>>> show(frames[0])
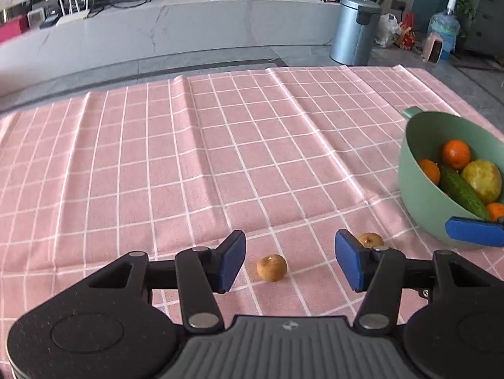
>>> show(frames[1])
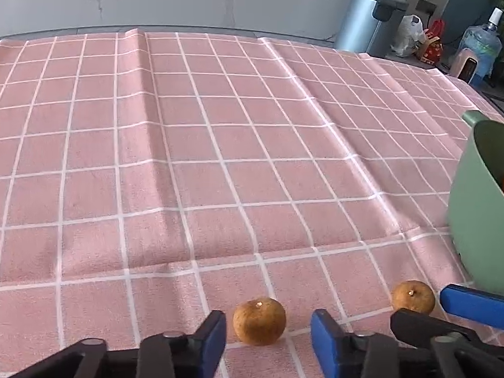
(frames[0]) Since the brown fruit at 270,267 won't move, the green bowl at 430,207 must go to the left in the image to meet it.
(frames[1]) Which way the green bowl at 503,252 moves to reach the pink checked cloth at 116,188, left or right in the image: left.
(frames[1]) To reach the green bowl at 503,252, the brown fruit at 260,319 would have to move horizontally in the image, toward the right.
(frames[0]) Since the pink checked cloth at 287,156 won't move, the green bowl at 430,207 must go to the left in the image to meet it.
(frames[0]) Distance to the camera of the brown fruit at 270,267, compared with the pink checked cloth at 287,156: closer.
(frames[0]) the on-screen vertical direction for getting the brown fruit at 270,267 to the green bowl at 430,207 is up
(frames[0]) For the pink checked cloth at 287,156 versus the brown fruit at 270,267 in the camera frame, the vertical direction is up.
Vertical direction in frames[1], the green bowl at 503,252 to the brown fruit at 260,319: down.
